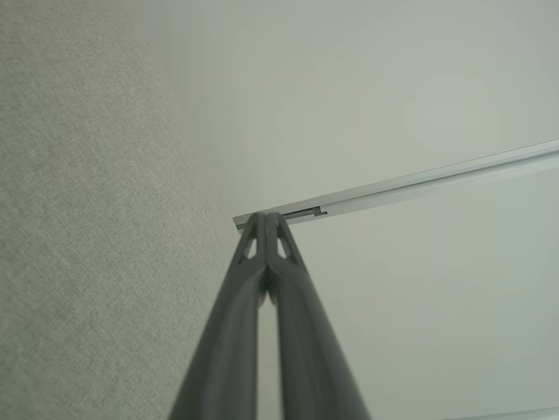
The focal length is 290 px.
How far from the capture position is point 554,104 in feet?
2.013

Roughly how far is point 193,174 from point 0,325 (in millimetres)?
255

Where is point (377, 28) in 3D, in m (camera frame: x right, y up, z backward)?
(0.201, 0.370, -0.571)

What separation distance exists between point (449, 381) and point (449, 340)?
0.232 m

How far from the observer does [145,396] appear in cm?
20.4

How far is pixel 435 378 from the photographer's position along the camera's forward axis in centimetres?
107.1

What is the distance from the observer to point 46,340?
0.148 meters

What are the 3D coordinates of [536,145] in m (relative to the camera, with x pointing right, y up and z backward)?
(0.601, 0.150, -0.658)

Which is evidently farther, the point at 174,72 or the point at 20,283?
the point at 174,72

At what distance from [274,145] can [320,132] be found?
11.5 centimetres

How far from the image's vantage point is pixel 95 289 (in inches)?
7.20

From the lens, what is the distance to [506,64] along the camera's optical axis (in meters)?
0.584

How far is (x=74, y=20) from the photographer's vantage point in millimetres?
222

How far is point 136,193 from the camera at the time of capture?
0.242 metres

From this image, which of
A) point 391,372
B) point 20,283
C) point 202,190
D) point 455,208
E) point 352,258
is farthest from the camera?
point 391,372

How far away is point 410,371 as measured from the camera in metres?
1.061

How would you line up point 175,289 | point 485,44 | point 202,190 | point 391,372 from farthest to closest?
point 391,372, point 485,44, point 202,190, point 175,289

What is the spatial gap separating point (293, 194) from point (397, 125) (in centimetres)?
30.0

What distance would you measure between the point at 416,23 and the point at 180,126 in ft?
1.715

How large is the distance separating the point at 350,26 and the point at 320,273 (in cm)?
64.7

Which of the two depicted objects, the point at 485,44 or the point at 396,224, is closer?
the point at 485,44

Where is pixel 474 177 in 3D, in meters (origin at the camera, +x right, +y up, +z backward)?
(0.485, 0.081, -0.711)

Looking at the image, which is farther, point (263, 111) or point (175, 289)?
point (263, 111)
